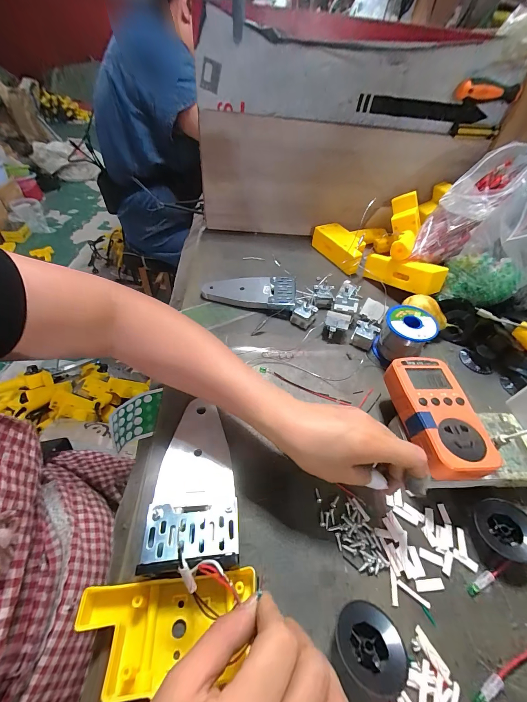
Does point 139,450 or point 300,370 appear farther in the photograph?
point 300,370

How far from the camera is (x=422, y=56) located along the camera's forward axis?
0.428m

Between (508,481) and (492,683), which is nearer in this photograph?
(492,683)

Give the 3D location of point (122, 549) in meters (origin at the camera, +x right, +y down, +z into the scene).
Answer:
(-0.126, 0.178, 0.248)

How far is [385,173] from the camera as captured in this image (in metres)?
0.549

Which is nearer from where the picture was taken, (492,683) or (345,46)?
(492,683)

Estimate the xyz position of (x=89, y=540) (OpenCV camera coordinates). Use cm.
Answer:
(-18.0, 19.7, 28.9)

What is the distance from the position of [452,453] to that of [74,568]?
1.200ft

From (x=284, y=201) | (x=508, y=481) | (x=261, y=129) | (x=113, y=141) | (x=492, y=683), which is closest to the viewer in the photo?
(x=492, y=683)

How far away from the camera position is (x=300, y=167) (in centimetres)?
53.2

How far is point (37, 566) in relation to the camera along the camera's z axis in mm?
240

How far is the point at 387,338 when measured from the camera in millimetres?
396

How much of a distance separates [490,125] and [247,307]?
0.540 meters

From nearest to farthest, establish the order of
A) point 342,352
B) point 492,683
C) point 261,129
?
1. point 492,683
2. point 342,352
3. point 261,129

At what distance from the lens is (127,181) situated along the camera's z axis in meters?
0.907

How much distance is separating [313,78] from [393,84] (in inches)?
5.15

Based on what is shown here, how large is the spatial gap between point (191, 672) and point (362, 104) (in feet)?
2.332

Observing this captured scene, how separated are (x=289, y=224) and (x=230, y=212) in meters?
0.134

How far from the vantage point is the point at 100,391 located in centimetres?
88.1

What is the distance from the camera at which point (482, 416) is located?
12.63 inches

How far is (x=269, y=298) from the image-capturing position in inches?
17.53

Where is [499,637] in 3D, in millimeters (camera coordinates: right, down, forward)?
(189, 229, 222)

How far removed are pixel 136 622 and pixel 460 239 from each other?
2.127 feet
